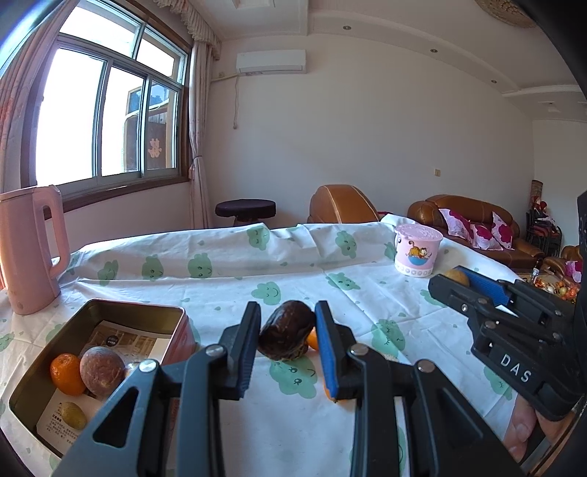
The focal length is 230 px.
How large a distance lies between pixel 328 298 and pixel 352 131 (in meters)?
2.452

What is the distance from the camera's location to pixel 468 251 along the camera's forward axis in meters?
0.369

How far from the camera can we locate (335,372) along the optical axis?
0.233ft

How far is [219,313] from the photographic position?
0.279 meters

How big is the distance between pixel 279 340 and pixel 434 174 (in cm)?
303.5

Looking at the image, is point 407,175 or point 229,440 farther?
point 407,175

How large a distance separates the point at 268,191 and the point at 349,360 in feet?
8.249

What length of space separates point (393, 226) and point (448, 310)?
0.283 m

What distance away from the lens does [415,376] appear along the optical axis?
0.203 feet

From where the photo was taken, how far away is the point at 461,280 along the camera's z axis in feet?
0.417

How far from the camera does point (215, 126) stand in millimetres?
2219

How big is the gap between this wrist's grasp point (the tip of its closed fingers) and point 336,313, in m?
0.174

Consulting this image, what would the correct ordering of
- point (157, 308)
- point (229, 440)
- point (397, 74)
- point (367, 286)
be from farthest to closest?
point (397, 74) > point (367, 286) > point (157, 308) > point (229, 440)

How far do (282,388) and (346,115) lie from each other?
265.2cm

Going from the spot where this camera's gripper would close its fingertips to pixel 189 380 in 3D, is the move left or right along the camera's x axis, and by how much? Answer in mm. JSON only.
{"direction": "left", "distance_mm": 32}

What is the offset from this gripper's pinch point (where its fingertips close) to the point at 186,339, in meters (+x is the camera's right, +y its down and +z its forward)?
(-0.100, 0.054, 0.065)

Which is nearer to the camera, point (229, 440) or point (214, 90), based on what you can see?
point (229, 440)

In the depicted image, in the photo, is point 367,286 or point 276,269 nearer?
point 367,286

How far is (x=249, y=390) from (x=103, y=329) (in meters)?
0.208

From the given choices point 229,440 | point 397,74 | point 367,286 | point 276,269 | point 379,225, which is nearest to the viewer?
point 229,440

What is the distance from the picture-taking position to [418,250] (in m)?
0.365

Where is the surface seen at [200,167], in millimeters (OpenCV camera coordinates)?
(-911, -881, 2119)

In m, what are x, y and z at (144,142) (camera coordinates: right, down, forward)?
(-1.160, -0.884, 1.395)

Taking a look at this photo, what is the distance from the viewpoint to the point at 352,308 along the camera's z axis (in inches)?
11.61

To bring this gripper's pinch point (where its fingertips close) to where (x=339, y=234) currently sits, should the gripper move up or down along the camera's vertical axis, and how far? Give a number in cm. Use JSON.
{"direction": "up", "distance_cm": 7.0}

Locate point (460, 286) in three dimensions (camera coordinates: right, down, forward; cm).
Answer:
(11.4, 2.3, 11.4)

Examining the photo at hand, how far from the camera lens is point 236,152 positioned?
2329 millimetres
